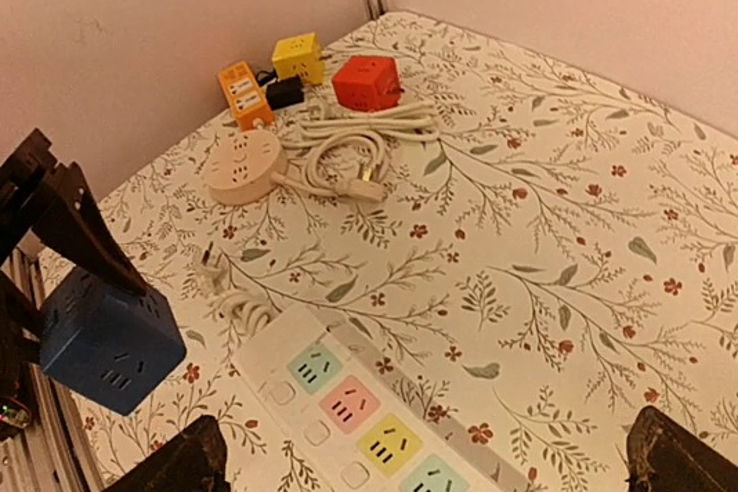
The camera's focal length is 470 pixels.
Please say whether the red cube at (368,80) is too wide for gripper fingers that open to 10 centimeters.
No.
The location of the red cube at (368,80): how do I move the yellow cube at (297,53) there, using the camera's left/right, up/down and forward/back? (Unit: cm)
Right 10.8 centimeters, down 6.5 centimeters, back 8.3 centimeters.
